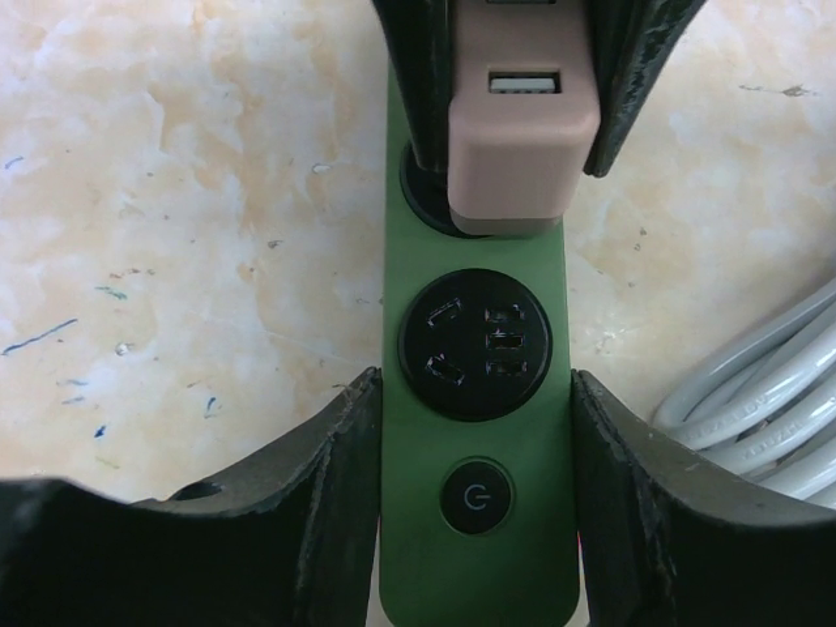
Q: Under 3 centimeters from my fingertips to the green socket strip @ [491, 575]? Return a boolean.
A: false
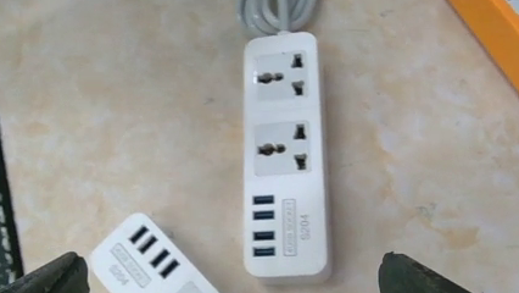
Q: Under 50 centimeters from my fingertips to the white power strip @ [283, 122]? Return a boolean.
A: true
